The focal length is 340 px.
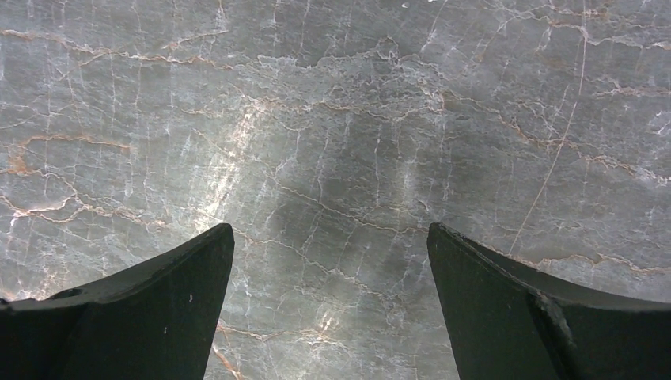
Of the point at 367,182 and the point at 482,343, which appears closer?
the point at 482,343

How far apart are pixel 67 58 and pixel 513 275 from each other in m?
0.230

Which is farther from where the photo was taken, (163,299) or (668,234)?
(668,234)

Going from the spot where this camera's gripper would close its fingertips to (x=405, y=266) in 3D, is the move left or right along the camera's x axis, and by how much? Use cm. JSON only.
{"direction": "right", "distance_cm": 4.0}

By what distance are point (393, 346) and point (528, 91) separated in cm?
15.2

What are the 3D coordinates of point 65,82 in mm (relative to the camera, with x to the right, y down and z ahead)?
(-145, -59, 183)

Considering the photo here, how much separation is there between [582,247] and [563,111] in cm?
7.1

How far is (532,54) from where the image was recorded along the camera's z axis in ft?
0.543

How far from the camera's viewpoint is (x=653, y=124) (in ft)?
0.545

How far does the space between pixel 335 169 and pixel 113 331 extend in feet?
0.415

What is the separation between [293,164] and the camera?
0.593ft

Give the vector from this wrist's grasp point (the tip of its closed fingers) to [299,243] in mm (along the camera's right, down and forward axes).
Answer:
(-17, 12, 37)

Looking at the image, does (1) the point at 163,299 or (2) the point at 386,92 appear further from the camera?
(2) the point at 386,92

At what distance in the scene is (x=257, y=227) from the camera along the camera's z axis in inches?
7.35

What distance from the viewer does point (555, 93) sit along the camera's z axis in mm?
167

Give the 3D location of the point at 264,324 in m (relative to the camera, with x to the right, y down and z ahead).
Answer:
(-0.039, 0.076, 0.194)

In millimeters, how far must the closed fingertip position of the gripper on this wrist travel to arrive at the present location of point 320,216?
35

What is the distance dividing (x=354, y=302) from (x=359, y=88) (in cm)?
11.4

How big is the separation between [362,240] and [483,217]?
64mm

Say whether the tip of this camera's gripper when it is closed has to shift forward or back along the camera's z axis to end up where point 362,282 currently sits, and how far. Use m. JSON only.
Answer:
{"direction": "forward", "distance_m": 0.037}

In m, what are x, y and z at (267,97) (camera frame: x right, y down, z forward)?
(-0.034, -0.048, 0.177)

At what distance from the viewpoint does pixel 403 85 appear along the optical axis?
0.172 meters

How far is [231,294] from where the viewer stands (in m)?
0.193

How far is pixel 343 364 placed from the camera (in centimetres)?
19.4

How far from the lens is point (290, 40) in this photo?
0.172 metres
